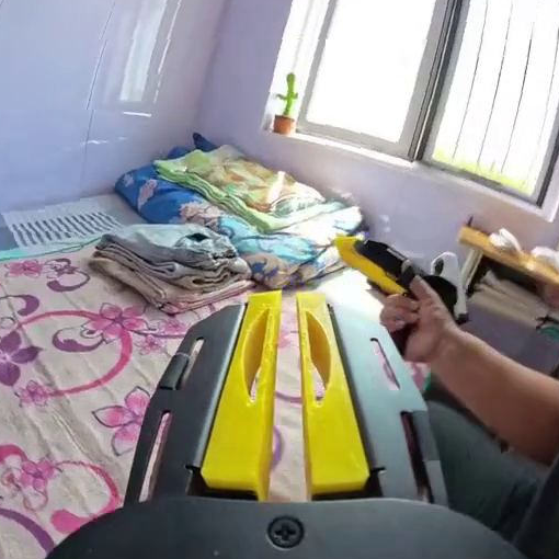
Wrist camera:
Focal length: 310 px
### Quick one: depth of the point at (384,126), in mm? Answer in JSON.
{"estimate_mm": 1796}

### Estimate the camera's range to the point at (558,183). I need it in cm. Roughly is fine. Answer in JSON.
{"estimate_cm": 129}

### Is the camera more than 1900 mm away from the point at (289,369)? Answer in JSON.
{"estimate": false}

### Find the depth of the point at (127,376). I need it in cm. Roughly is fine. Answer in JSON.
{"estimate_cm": 68}

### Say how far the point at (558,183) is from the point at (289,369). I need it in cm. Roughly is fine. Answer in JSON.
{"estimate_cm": 185}

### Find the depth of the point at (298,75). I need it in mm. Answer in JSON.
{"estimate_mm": 2003}

